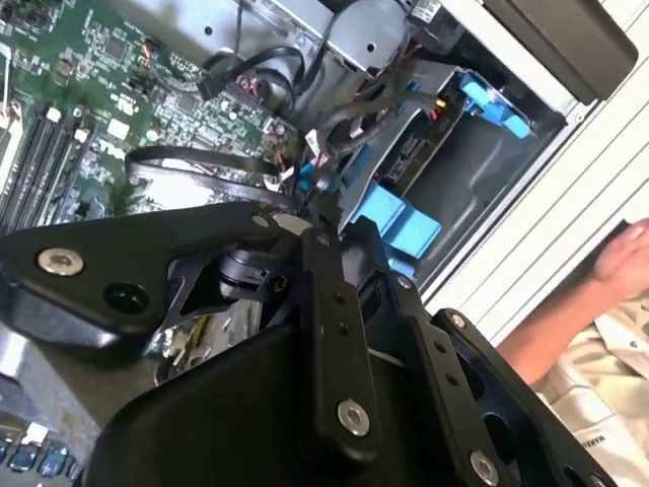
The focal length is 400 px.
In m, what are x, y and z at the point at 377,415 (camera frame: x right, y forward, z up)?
(0.009, 0.067, -0.029)

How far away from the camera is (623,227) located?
64.5cm

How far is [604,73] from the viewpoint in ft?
0.655

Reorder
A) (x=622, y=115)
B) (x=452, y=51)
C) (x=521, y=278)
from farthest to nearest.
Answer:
1. (x=521, y=278)
2. (x=622, y=115)
3. (x=452, y=51)

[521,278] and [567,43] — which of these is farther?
[521,278]

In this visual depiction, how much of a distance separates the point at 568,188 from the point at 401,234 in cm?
29.7

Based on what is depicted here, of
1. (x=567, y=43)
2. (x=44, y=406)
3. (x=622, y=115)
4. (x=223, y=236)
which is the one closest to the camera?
(x=44, y=406)

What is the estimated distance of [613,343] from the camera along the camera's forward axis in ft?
2.207

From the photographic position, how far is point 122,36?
285mm

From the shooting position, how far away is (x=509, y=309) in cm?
50.7

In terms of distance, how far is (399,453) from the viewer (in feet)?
0.227

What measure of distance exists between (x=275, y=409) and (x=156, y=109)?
301mm

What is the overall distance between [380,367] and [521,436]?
3.4 centimetres

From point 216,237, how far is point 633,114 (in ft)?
1.559

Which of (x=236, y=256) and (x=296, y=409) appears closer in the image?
(x=296, y=409)

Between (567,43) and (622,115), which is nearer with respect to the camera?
(567,43)

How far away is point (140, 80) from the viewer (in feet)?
0.982

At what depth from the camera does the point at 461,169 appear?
0.278 meters

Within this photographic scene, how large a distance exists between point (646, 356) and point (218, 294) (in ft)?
2.575

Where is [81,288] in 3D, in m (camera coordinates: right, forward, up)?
(-0.039, 0.064, -0.007)

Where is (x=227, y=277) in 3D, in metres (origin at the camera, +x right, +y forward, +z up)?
(-0.025, 0.104, -0.009)

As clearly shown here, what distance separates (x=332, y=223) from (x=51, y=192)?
28.3 cm

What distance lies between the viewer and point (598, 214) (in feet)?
1.500
